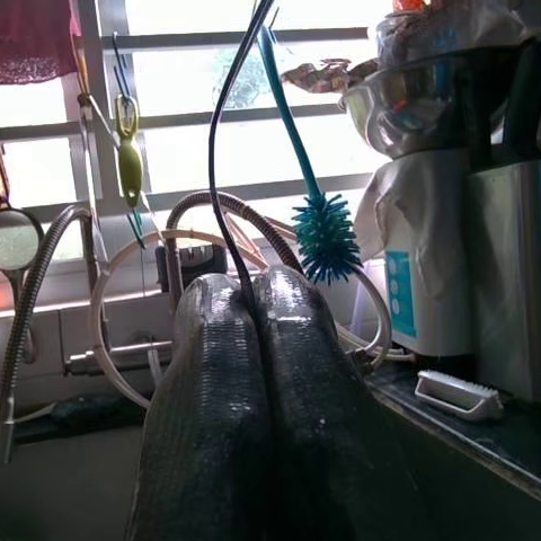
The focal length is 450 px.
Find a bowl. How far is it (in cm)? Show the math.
Pixel: (406, 109)
Edges: (427, 59), (443, 148)
Apparent span = √((443 - 427)² + (148 - 59)²) = 90 px
Real span ≈ 9.1 cm
Distance from the camera = focal length · real span / apparent span = 450 · 9.1 / 90 = 45.5 cm
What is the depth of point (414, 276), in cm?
48.6
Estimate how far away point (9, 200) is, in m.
0.556
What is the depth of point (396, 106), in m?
0.480
